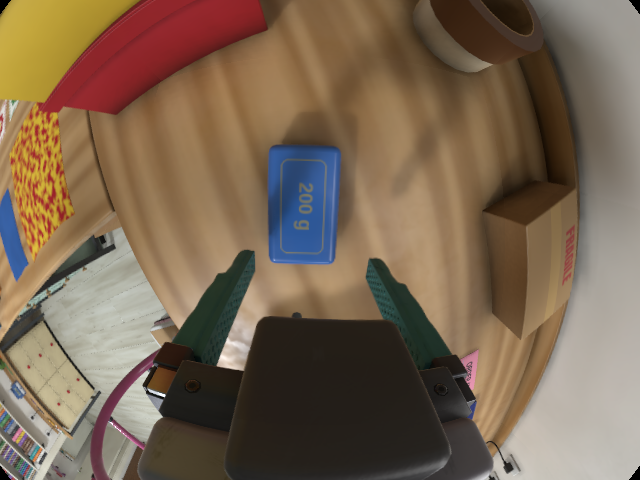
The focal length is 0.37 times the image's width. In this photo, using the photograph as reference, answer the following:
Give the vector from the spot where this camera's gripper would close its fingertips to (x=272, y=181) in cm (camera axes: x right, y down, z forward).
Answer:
(-2.9, -6.1, 0.1)

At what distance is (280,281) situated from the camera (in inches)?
9.11

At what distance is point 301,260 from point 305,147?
87 millimetres

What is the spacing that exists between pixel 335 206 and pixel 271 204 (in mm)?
48

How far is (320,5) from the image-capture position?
15.0 cm

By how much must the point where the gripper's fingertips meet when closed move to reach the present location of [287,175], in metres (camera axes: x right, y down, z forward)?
(-0.018, -0.065, 0.000)

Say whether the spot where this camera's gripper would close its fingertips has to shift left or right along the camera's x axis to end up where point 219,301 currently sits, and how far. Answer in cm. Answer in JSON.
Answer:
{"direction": "left", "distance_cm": 4.0}

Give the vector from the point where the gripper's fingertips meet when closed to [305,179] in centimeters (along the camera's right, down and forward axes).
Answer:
(-0.5, -6.2, 0.1)

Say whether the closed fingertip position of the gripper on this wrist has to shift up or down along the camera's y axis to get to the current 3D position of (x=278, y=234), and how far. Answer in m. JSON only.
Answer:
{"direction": "up", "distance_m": 0.022}

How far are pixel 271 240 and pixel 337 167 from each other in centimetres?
7.5

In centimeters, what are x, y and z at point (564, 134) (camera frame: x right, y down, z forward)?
(29.6, -12.8, 15.3)

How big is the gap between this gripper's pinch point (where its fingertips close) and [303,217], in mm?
37

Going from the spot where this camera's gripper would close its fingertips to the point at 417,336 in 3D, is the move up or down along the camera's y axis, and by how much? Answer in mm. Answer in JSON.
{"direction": "down", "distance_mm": 23}

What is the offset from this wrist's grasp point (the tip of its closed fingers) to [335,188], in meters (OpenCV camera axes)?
(0.018, -0.056, 0.005)

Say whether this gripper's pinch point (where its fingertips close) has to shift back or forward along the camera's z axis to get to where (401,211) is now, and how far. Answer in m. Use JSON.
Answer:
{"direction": "forward", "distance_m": 0.048}

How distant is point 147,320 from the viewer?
1.139 meters

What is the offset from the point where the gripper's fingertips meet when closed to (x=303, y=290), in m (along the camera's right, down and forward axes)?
(-0.011, 0.033, 0.068)

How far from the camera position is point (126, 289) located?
107.3 centimetres

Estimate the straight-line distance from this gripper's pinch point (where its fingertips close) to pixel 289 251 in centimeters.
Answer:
2.6

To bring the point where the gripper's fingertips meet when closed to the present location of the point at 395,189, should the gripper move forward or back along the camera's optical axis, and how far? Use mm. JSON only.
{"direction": "forward", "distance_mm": 42}
